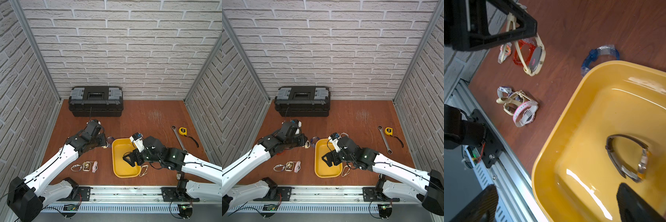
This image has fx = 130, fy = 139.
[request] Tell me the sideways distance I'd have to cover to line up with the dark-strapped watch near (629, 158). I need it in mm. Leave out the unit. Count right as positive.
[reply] +114
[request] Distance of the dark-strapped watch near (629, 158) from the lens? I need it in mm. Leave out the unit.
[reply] 215
